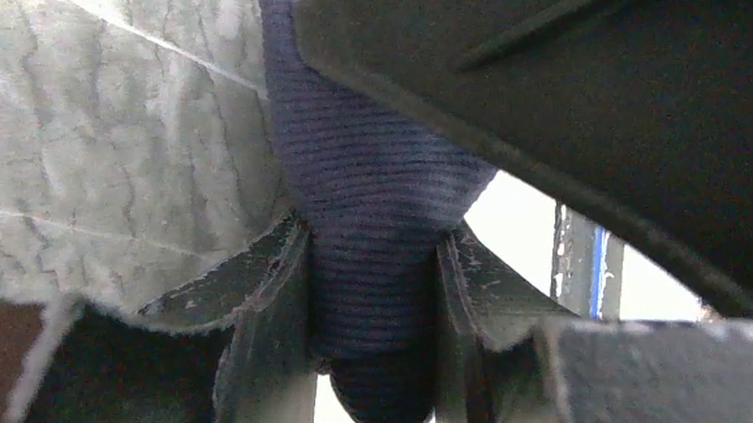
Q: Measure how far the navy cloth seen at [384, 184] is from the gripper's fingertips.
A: 46 millimetres.
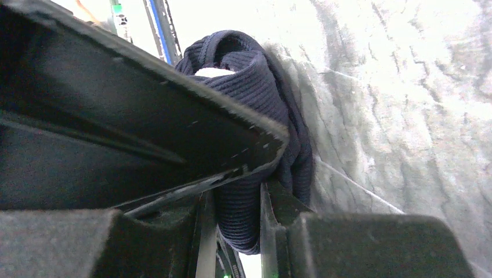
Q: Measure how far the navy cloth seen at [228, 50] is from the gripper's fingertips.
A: 68 millimetres.
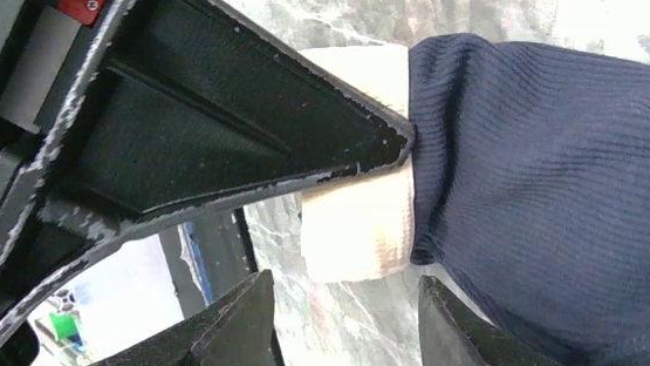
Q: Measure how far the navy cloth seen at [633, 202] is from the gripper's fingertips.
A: 80 millimetres.
